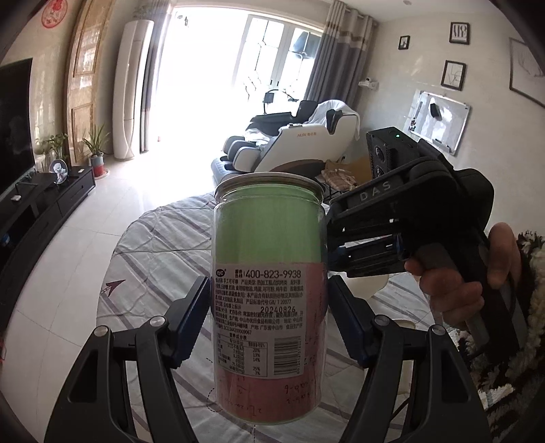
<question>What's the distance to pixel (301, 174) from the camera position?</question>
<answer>1942mm</answer>
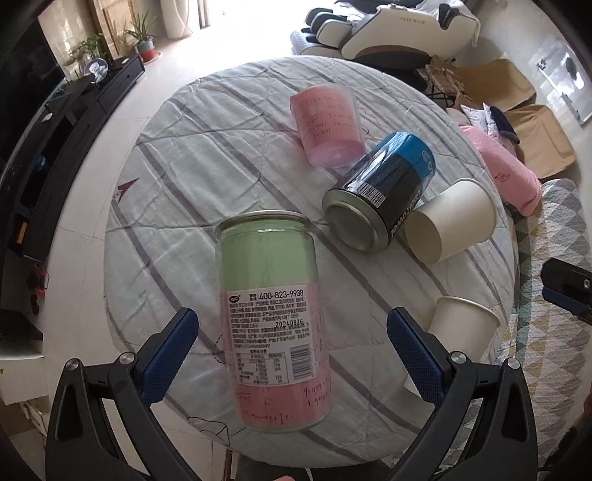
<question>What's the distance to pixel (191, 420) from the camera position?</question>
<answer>140mm</answer>
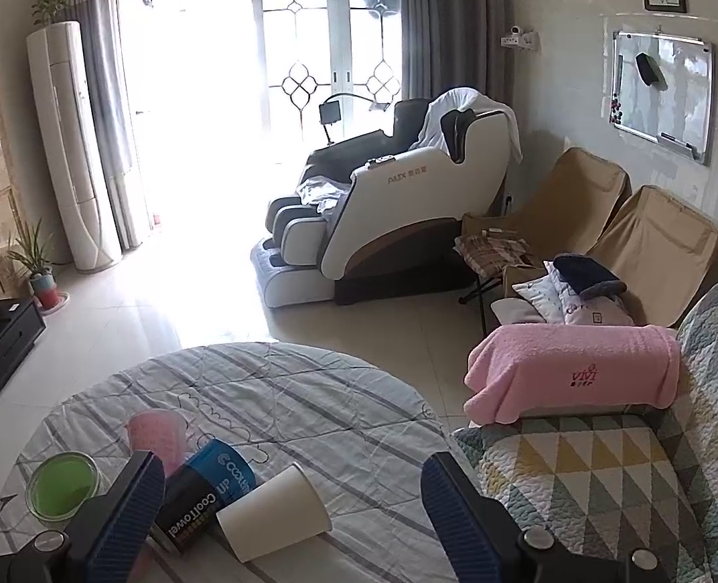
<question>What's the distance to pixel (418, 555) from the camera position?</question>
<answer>324mm</answer>
